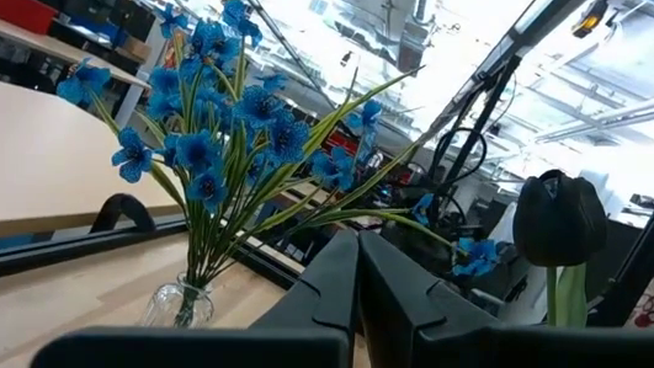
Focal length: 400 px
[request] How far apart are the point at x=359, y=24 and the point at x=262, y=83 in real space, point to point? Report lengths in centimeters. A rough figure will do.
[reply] 509 centimeters.
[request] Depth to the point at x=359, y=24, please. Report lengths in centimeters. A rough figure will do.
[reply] 495 centimeters.
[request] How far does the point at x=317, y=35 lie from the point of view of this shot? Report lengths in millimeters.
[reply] 5114 millimeters.
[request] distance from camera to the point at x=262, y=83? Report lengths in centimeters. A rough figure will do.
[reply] 25 centimeters.
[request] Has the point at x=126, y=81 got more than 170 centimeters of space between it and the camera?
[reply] Yes.
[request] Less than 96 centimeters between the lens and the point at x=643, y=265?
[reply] Yes.
